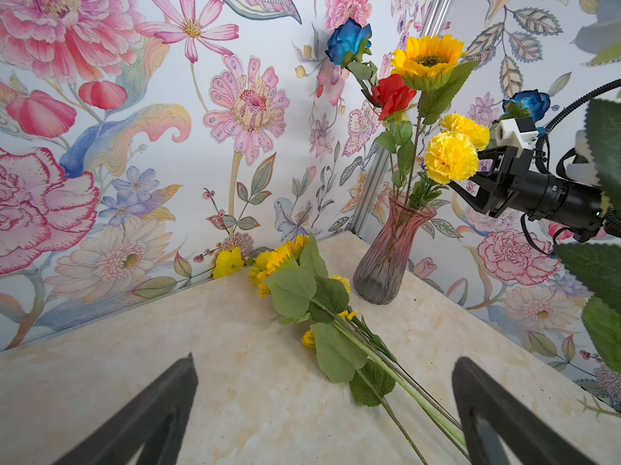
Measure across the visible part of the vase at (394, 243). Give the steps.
Actual size ≈ 20.9 cm
Opposite edges: (367, 300), (411, 209)
Apparent size = sqrt((411 - 367)^2 + (300 - 209)^2) = 101 px
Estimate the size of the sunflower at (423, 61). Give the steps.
Actual size ≈ 7.3 cm
Opposite edges: (407, 86), (440, 38)
Apparent size = sqrt((440 - 407)^2 + (86 - 38)^2) = 58 px
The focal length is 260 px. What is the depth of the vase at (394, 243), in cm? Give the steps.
Depth = focal length * actual size / apparent size = 260 * 20.9 / 101 = 53.8 cm
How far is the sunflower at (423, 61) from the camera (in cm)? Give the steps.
Depth = focal length * actual size / apparent size = 260 * 7.3 / 58 = 32.7 cm
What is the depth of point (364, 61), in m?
0.473
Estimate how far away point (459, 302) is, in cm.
75.6
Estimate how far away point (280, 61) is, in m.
0.410
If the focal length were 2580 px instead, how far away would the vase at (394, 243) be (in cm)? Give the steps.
Depth = focal length * actual size / apparent size = 2580 * 20.9 / 101 = 533.9 cm
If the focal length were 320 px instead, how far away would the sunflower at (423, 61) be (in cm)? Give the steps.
Depth = focal length * actual size / apparent size = 320 * 7.3 / 58 = 40.3 cm
